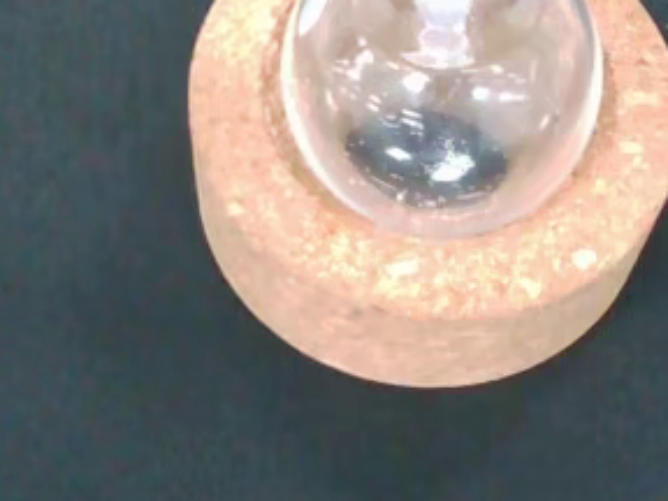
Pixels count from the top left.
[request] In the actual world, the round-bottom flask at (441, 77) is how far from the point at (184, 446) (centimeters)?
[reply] 7.2 centimeters
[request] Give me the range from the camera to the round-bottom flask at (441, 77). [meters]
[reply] 0.208 meters
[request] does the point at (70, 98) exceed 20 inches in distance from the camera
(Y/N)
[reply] N
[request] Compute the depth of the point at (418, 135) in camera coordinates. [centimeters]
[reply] 21.2 centimeters
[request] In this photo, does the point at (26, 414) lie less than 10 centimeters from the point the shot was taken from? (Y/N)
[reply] N
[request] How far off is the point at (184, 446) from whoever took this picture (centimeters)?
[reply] 22.7 centimeters
